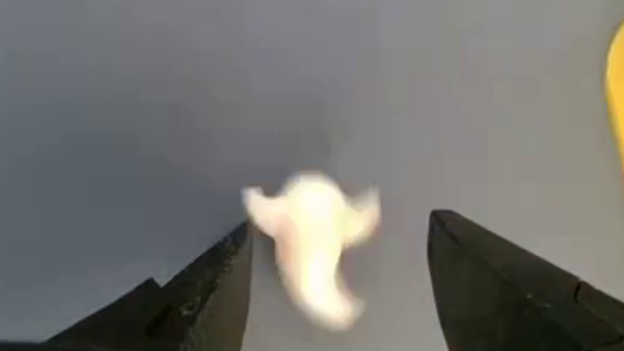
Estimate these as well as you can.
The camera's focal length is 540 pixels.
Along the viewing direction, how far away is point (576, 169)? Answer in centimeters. 16.8 cm.
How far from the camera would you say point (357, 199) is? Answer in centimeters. 12.4 cm.
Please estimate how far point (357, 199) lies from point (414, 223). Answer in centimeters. 1.9 cm.
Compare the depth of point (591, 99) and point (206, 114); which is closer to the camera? Point (206, 114).
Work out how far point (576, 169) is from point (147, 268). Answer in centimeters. 13.1 cm.
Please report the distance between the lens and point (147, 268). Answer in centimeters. 9.9 cm.
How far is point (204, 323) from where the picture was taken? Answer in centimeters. 6.7 cm.
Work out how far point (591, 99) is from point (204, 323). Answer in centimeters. 14.7 cm.
